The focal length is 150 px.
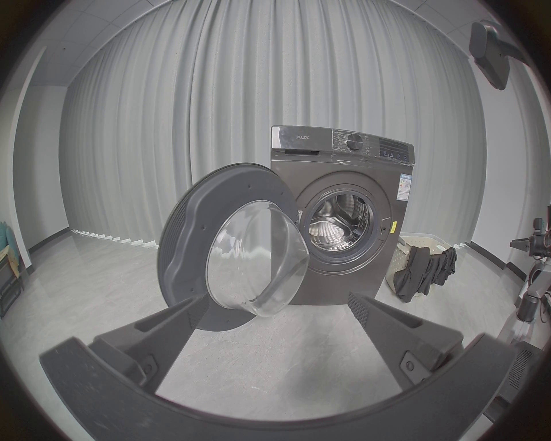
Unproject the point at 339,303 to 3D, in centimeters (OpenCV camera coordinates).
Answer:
(35.0, 45.1, 71.2)

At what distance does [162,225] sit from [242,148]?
1.010m

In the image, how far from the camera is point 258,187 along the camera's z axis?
33.6 centimetres

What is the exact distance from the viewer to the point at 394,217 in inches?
21.20

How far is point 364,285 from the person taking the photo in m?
0.663

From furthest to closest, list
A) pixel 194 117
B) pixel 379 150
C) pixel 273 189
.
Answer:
pixel 194 117, pixel 379 150, pixel 273 189

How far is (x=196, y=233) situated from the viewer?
0.236m

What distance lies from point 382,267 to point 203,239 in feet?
2.577

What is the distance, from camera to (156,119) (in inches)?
33.79

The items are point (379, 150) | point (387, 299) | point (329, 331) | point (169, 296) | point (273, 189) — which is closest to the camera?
point (169, 296)

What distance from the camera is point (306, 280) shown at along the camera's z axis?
67.2cm

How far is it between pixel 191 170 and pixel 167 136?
0.363m

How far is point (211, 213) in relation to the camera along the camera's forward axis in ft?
0.830

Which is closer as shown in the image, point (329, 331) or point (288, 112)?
point (329, 331)

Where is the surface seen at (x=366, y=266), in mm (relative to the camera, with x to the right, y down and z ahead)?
(433, 216, 625)

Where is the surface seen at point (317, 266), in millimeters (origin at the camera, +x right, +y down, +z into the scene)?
(193, 207, 644)

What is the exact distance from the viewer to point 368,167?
0.484 m

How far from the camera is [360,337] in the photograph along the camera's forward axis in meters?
0.532

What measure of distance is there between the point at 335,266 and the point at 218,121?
1.171 metres

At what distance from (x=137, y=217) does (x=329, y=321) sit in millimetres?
1815

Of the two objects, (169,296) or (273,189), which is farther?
(273,189)

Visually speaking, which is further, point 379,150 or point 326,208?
point 326,208

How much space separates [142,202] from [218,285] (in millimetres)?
1427
